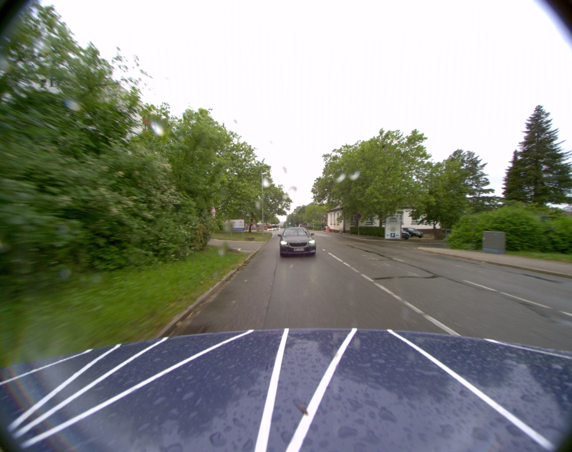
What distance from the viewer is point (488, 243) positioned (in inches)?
400

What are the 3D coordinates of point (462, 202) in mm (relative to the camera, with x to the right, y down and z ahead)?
(16549, -2443, 18994)

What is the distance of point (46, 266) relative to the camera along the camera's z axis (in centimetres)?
388

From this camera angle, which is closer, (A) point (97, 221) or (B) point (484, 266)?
(A) point (97, 221)

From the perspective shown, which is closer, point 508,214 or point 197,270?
point 197,270

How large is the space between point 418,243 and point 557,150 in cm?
2543

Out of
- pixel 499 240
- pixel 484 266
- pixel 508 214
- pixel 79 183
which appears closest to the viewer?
pixel 79 183

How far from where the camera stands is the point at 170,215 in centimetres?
815

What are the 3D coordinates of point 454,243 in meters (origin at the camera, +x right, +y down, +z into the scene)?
(10.82, 0.96, 13.02)

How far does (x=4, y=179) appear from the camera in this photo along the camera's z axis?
333cm

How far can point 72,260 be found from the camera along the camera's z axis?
438 cm

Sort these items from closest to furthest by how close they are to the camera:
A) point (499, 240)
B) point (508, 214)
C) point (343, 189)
point (499, 240) → point (508, 214) → point (343, 189)

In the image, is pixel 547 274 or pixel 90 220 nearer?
pixel 90 220

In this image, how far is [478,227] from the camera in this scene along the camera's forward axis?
11.5 metres

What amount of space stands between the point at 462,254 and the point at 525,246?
3.38 metres

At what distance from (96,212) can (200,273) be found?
2.80 m

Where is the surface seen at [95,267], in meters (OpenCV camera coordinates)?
(-5.08, 1.05, 5.32)

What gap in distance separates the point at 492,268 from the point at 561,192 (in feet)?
114

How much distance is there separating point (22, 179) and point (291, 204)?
39.6m

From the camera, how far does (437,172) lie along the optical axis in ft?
62.3

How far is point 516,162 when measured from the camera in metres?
29.2

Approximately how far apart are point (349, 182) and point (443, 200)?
362 inches

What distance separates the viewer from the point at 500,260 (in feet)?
28.4
